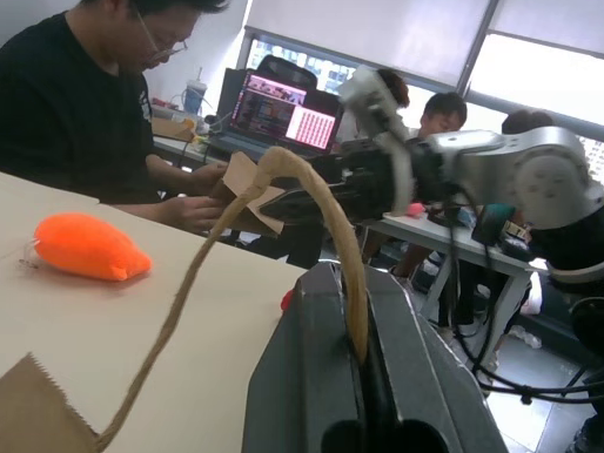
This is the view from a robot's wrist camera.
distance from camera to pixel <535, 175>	34.7 cm
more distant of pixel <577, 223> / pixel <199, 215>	Pixel <199, 215>
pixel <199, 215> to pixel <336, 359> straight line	82.8 cm
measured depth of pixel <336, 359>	6.3 cm
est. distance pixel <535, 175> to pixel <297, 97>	95.6 cm
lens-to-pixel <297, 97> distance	123.6 cm
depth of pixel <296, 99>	123.6 cm
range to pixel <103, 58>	92.6 cm
